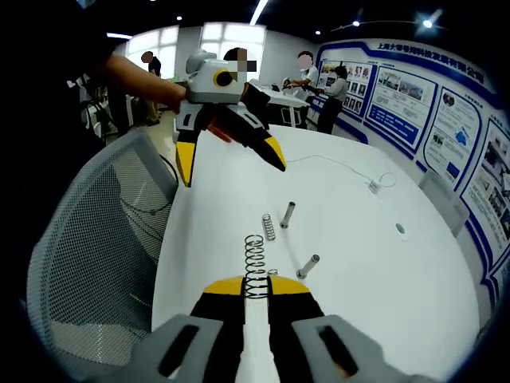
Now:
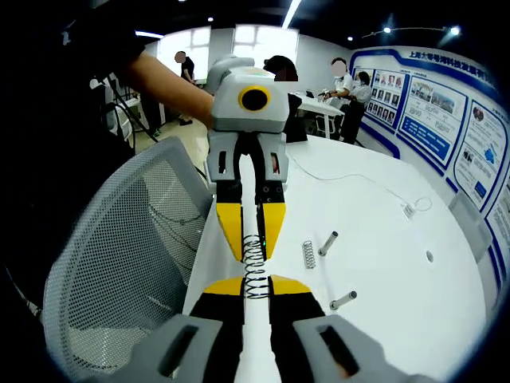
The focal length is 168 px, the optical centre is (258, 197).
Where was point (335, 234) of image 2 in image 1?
[292, 204]
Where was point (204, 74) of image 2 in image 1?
[171, 73]
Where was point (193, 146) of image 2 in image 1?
[161, 144]
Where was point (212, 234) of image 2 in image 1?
[177, 213]
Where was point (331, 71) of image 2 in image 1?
[297, 65]
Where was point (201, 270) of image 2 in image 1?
[169, 249]
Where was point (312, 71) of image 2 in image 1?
[279, 65]
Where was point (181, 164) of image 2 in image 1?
[147, 155]
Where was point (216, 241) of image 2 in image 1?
[181, 221]
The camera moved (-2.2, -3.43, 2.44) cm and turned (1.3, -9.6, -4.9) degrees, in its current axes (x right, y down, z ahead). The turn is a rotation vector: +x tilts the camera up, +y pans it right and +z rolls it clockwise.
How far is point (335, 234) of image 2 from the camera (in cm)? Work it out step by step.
Match in image 1: (292, 204)
Lens distortion: too large to triangulate
Depth ≈ 24.5 cm
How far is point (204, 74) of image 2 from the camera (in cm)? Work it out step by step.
Match in image 1: (171, 73)
Lens distortion: too large to triangulate
Depth ≈ 359.3 cm
